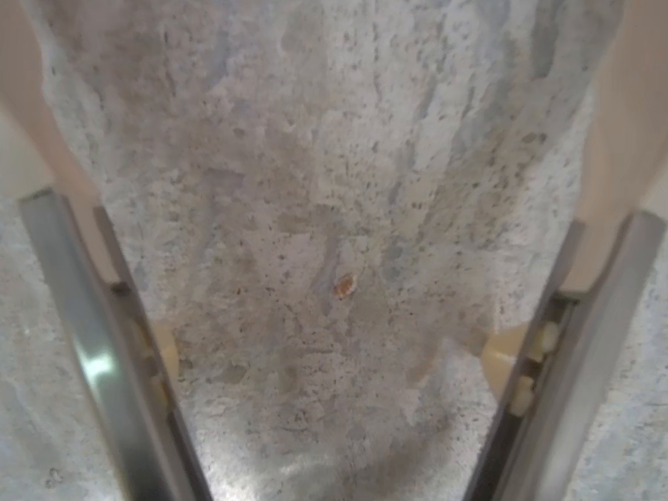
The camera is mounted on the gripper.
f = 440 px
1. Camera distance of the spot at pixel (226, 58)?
9.6 cm.
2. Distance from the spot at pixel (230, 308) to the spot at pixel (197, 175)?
2.9 cm.
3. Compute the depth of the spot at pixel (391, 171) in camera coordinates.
10.3 cm.
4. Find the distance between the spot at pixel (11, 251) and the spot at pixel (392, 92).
9.0 cm.
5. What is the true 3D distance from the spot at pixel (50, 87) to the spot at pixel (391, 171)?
7.4 cm.
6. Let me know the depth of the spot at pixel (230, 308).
10.1 cm.
